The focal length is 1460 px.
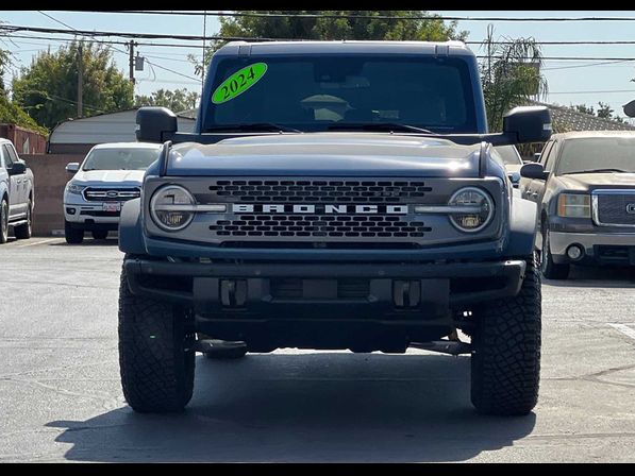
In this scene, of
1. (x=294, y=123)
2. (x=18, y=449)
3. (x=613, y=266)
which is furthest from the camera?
(x=613, y=266)

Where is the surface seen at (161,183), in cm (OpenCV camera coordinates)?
(-76, -27, 709)

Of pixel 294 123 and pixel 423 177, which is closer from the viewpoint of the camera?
pixel 423 177

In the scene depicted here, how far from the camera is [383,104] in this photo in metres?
8.69

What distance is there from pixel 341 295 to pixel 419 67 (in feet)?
7.99

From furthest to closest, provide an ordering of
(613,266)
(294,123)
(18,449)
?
(613,266), (294,123), (18,449)

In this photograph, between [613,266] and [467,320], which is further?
[613,266]

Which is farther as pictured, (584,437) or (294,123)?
(294,123)

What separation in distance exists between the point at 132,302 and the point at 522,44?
38214 mm

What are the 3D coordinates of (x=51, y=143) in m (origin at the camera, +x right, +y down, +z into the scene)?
(-10.28, -3.64, 56.30)

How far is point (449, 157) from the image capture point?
727 centimetres

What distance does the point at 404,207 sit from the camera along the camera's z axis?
6.96 meters

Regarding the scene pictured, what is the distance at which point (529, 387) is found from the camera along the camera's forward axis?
24.2ft

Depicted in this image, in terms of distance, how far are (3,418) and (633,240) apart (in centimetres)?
982

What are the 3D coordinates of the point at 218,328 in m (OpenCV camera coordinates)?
(-0.49, 0.45, 7.15)

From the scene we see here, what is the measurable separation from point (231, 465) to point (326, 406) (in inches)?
72.5

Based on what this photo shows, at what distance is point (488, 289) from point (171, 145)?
185 centimetres

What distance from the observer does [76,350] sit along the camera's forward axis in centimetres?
1043

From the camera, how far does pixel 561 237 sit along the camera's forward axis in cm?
1629

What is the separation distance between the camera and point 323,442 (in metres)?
6.95

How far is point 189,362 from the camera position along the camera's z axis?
7861mm

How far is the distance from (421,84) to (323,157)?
74.0 inches

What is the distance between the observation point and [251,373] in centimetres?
949
